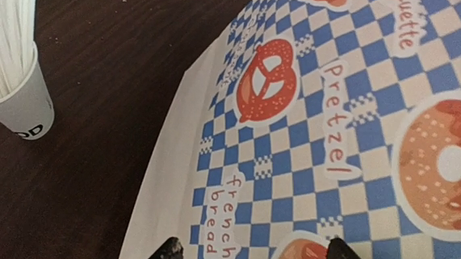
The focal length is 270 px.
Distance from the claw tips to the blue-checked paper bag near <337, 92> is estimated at 8 cm.
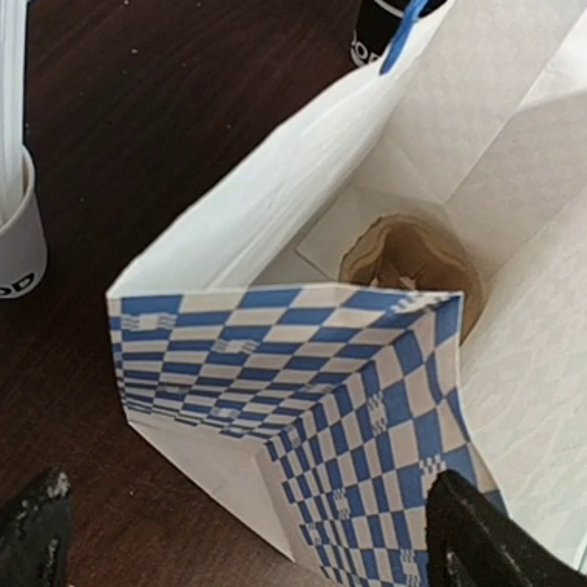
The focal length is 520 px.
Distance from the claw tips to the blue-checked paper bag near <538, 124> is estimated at 27 cm.
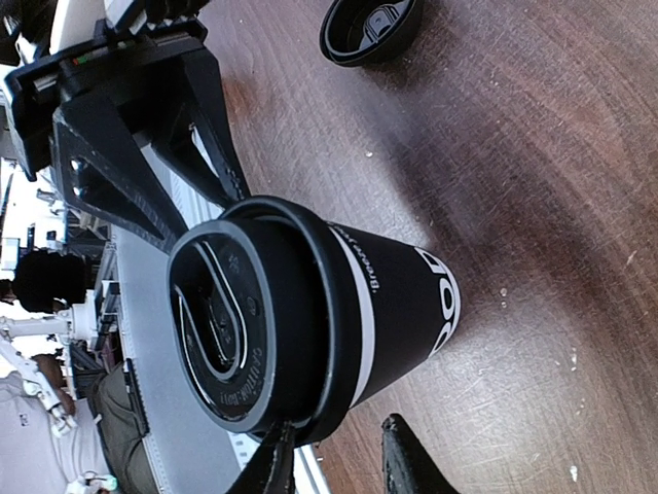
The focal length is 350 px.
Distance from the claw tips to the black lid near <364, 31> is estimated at 25 cm.
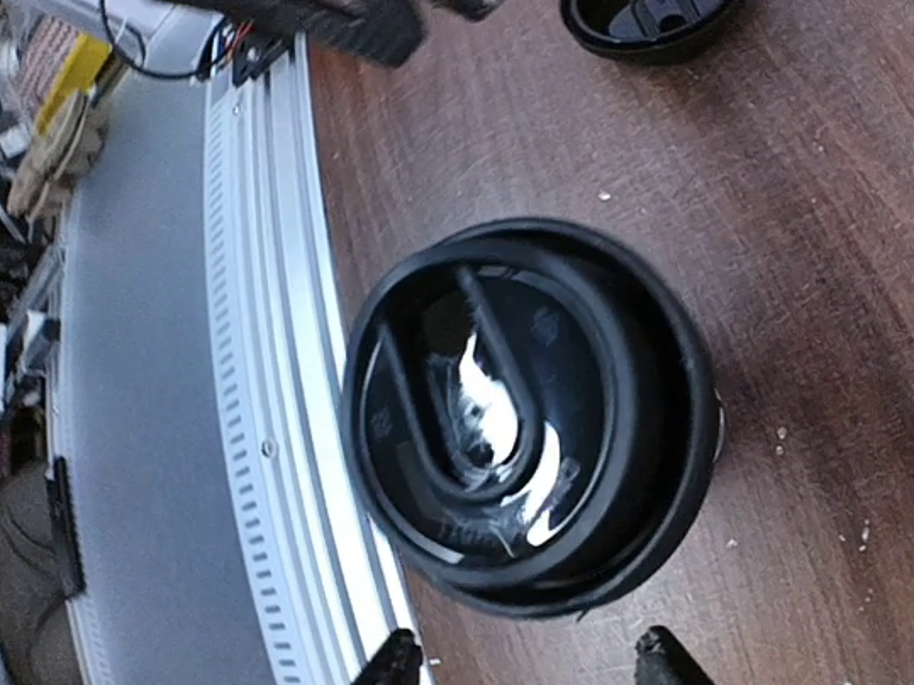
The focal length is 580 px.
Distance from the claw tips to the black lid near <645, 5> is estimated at 27 cm.
